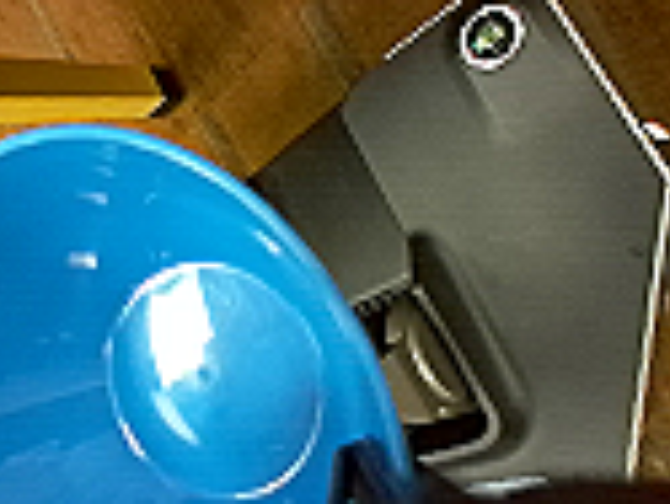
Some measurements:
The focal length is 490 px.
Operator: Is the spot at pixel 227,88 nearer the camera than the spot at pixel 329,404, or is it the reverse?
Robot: The spot at pixel 329,404.
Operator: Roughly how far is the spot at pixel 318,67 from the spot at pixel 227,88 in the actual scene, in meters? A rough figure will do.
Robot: ~0.21 metres.
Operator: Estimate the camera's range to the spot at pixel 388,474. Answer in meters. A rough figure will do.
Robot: ~0.10 metres.
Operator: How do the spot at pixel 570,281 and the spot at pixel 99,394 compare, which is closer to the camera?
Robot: The spot at pixel 99,394.
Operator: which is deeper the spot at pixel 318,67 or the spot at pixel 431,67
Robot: The spot at pixel 318,67.
